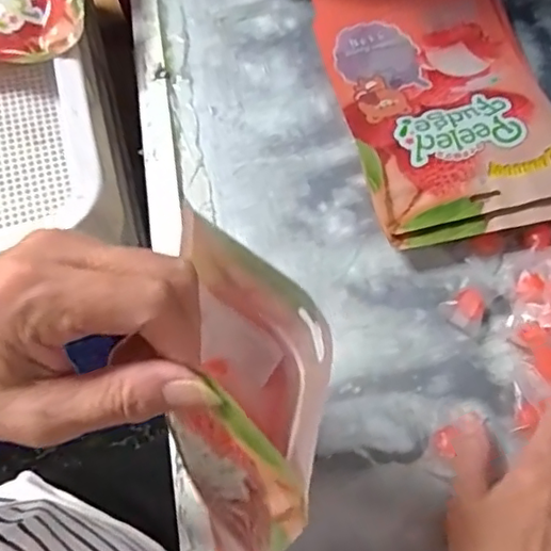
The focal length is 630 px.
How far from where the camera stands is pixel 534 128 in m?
0.47

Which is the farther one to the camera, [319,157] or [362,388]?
[319,157]

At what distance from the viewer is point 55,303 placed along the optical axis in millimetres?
202

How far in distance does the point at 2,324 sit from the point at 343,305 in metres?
0.30

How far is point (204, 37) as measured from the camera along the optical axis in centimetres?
57.2

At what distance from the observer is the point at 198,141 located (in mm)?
532

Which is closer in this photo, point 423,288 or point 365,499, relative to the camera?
point 365,499

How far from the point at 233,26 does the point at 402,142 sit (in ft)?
0.68

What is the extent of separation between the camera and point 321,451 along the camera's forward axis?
1.383 feet

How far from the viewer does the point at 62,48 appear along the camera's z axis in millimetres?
525

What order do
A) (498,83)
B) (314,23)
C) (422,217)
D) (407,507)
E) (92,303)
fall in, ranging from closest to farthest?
(92,303), (407,507), (422,217), (498,83), (314,23)

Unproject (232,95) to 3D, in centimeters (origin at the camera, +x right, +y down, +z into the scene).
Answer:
(-3.4, -15.1, 54.3)

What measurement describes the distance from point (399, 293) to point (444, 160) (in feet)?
0.34

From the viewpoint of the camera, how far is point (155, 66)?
0.56 meters

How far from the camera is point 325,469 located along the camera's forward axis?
0.42 meters

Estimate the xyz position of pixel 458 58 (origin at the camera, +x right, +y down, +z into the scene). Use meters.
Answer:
(0.155, -0.183, 0.529)

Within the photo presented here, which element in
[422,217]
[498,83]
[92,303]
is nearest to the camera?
[92,303]

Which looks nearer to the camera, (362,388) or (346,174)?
(362,388)

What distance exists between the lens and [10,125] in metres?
0.57

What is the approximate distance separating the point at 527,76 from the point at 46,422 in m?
0.47

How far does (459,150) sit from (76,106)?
0.32 meters

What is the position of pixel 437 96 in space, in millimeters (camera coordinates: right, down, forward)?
(131, -144, 506)

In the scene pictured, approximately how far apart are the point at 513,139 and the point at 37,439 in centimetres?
39.3
